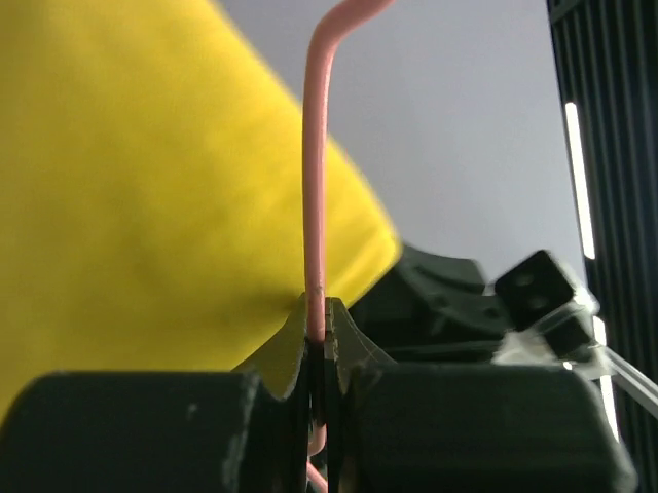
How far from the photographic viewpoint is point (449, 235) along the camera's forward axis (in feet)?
2.710

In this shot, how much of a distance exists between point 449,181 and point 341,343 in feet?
2.518

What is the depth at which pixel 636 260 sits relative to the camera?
221.9 centimetres

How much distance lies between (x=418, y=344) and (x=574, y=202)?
74.3cm

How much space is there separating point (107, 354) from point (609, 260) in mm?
2856

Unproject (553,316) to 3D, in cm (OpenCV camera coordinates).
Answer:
(12.1, 3.7, 21.6)

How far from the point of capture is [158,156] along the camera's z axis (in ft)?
0.459

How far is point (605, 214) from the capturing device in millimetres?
2347

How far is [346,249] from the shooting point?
16.2 cm

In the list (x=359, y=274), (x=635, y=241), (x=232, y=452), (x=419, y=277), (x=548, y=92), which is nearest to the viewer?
(x=232, y=452)

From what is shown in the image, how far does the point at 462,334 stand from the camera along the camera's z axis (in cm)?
19.4

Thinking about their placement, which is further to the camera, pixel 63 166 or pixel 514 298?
pixel 514 298

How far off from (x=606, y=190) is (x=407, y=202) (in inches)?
81.23

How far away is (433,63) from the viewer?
77.1cm

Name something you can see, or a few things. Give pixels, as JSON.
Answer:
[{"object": "hanger", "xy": [315, 185]}]

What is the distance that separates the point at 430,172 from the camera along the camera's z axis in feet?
2.649

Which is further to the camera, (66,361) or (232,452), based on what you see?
(66,361)

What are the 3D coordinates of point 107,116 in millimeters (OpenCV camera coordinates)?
(-74, -44, 133)
